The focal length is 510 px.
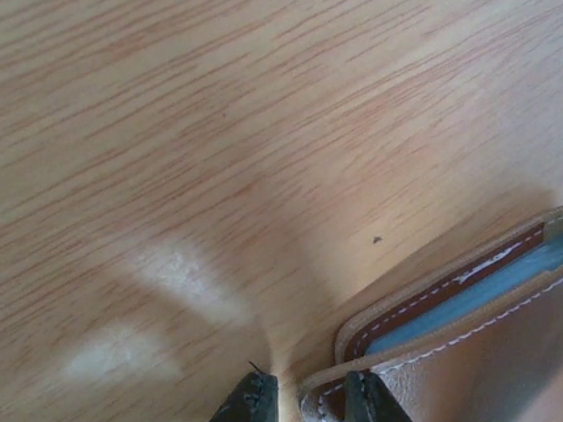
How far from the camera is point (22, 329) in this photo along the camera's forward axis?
6.9 centimetres

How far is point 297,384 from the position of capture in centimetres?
10.1

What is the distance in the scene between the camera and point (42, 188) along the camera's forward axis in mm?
63

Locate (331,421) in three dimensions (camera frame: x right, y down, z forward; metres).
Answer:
(0.010, 0.040, 0.097)

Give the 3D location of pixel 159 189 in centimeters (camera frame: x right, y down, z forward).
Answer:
(-1.6, -0.3, 7.0)

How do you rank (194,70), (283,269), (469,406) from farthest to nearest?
1. (469,406)
2. (283,269)
3. (194,70)

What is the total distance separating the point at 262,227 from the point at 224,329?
0.019 metres

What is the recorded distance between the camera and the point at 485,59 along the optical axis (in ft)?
0.292

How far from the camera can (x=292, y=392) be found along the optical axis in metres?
0.101

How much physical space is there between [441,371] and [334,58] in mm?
63

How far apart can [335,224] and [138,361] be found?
1.52 inches

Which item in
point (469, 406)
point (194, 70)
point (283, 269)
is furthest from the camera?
point (469, 406)

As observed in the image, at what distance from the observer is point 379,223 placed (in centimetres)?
9.3

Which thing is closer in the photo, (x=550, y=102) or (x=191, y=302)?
(x=191, y=302)

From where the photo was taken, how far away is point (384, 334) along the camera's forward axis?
0.329 ft

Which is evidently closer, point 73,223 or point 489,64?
point 73,223

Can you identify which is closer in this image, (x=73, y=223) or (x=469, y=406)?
(x=73, y=223)

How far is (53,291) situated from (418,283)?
0.226 feet

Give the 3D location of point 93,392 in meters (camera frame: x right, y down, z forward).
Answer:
(-0.028, 0.028, 0.079)

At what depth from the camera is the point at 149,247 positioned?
73 mm

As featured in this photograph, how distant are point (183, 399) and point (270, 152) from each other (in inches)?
1.78

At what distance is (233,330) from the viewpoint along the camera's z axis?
0.087 meters
